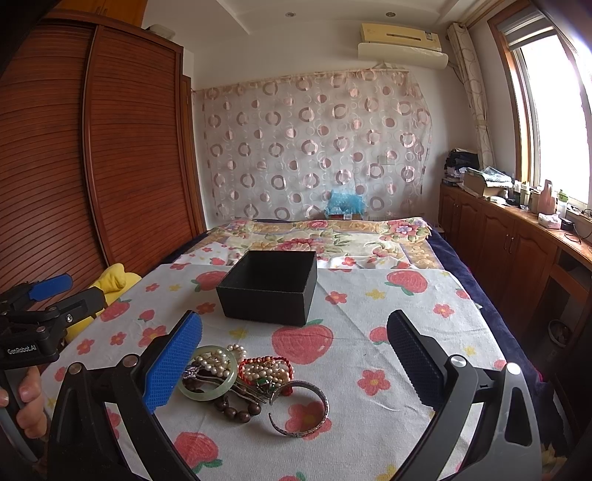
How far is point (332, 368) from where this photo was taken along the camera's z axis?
9.18 inches

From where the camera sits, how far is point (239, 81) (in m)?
1.807

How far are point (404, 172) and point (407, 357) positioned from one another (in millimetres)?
2184

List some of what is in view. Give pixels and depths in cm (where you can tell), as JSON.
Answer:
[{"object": "red bead bracelet", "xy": [266, 366]}, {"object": "open silver cuff", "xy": [299, 407], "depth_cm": 18.9}, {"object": "open black box", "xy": [268, 286]}, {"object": "pale green bangle", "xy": [207, 373]}]

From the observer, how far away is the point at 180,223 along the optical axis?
129.1cm

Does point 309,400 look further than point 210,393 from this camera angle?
Yes

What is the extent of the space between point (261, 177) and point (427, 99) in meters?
1.860

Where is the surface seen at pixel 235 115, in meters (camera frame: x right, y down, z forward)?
(-0.598, -1.332, 1.942)

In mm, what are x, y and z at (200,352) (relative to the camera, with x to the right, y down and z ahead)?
(-107, 117, 223)

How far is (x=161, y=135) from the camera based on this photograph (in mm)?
1022

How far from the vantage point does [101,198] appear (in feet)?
2.275

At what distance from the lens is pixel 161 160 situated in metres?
1.061

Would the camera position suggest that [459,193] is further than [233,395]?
Yes

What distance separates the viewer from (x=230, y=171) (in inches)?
86.07

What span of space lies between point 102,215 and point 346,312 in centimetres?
100.2

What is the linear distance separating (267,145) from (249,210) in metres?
0.696

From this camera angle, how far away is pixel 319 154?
2.004 metres

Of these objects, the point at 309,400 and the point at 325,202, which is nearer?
the point at 309,400
